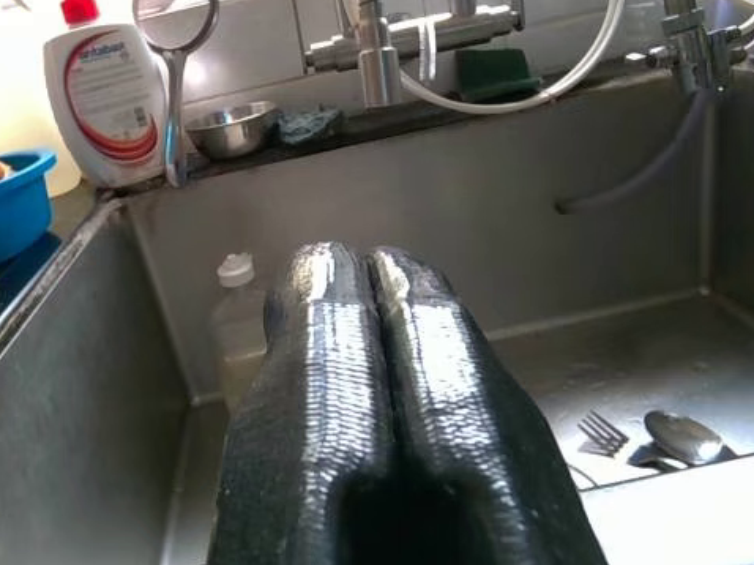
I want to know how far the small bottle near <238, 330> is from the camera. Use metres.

0.519

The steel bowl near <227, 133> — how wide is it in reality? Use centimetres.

7.4

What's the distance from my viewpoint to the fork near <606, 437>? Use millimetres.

482

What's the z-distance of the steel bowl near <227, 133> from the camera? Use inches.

21.1

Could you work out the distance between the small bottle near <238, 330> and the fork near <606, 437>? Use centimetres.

30.1

